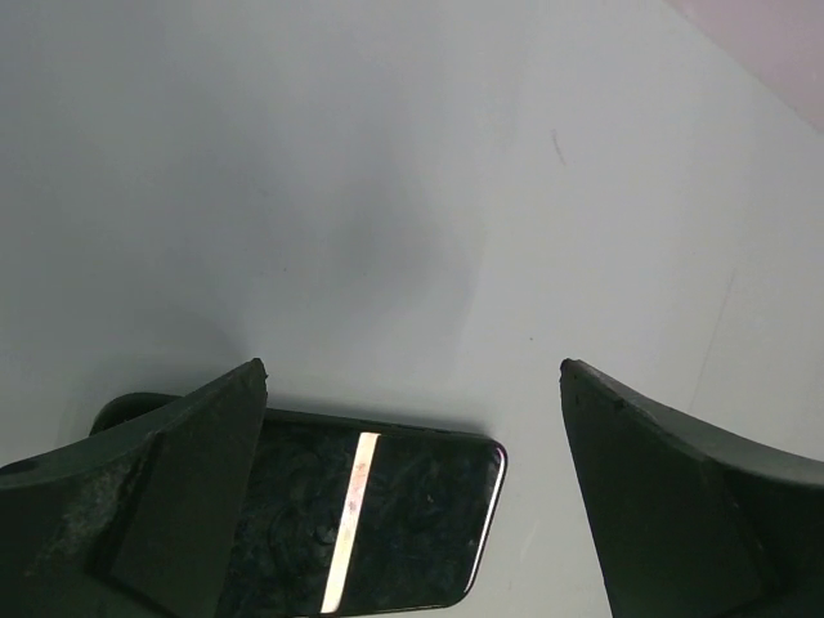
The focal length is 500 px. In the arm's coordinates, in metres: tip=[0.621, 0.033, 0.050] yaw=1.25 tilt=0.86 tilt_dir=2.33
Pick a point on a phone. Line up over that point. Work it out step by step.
Phone: at (367, 515)
Where the gripper would land: (374, 354)
Error right in the picture ≈ -0.004 m
Error up in the picture ≈ -0.058 m
Picture right, in the arm's axes = (cos(yaw), sin(yaw)) = (cos(1.25), sin(1.25)) = (0.315, 0.949)
Picture up, in the arm's axes = (-sin(yaw), cos(yaw)) = (-0.949, 0.315)
Move = error right × picture right + error up × picture up = -0.004 × (0.315, 0.949) + (-0.058) × (-0.949, 0.315) = (0.054, -0.022) m
Target = tip + move = (0.621, 0.033) + (0.054, -0.022) = (0.675, 0.011) m
Length of the move = √(0.054² + (-0.022)²) = 0.058 m
Lined up before moving (within 0.02 m)? 0.058 ≥ 0.02, so no
